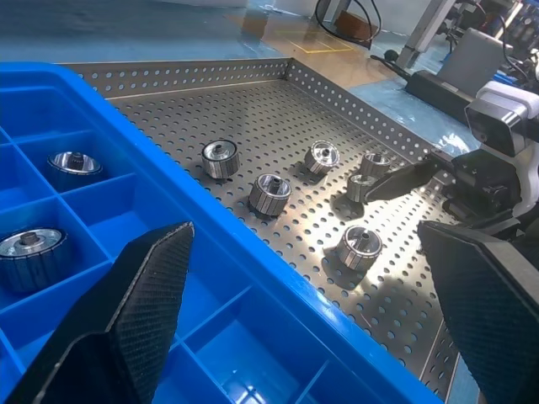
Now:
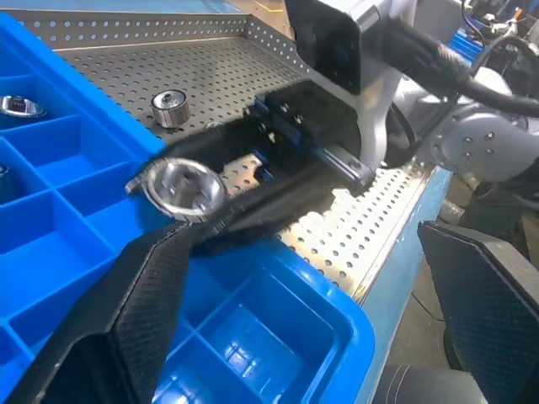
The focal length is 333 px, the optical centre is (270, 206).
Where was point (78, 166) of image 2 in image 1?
[131, 224]
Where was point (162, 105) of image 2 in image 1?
[212, 156]
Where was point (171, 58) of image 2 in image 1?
[216, 103]
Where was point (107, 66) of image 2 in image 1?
[156, 113]
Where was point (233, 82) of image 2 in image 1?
[278, 127]
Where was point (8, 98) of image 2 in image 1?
[69, 154]
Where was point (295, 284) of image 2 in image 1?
[377, 380]
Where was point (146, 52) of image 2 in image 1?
[193, 97]
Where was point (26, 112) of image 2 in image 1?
[84, 169]
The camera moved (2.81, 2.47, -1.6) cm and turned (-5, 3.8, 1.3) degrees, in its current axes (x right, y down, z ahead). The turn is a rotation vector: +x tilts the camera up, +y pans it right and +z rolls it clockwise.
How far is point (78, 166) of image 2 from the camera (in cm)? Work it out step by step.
Match in image 1: (131, 224)
Lens distortion: small
Without the rotation = (131, 224) rotated by (5, -3.8, -1.3) degrees = (105, 199)
Shift in y = 199 − 166 = 33 px
Pixels from centre = 199 − 206 = -7 px
Depth = (focal length × move down − pixels from centre × move ahead) / shift = (333 × 2.47 − (-7) × (-1.6)) / 33 = (822.51 − 11.2) / 33 = 811.31 / 33 = 24.6 cm
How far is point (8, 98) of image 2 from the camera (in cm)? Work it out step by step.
Match in image 1: (69, 154)
Lens distortion: too large to triangulate
Estimated depth ≈ 22.7 cm
